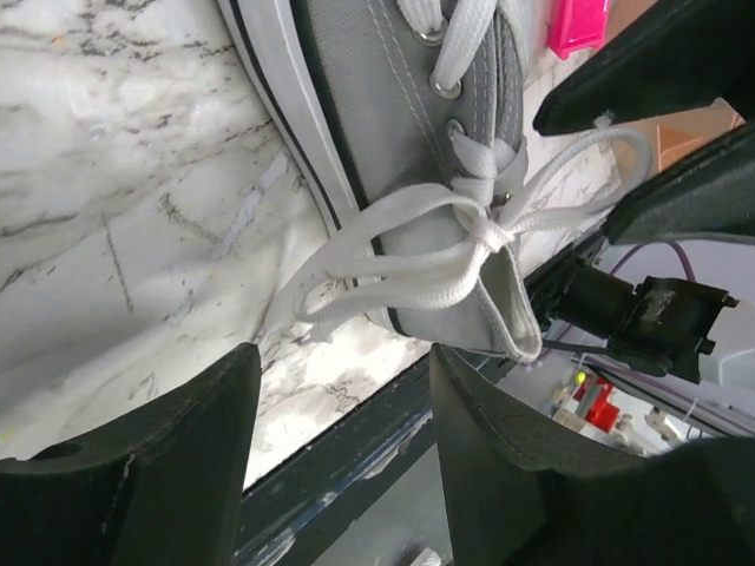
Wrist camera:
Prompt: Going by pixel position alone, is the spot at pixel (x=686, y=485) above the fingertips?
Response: No.

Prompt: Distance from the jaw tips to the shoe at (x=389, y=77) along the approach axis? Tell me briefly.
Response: The axial distance from the jaws to the shoe at (x=389, y=77) is 4.5 centimetres.

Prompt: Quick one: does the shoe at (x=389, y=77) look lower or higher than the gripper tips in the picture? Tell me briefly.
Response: In the picture, the shoe at (x=389, y=77) appears higher than the gripper tips.

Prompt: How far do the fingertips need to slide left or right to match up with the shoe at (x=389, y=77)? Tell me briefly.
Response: To be in line with the shoe at (x=389, y=77), the fingertips should slide 1.3 centimetres right.

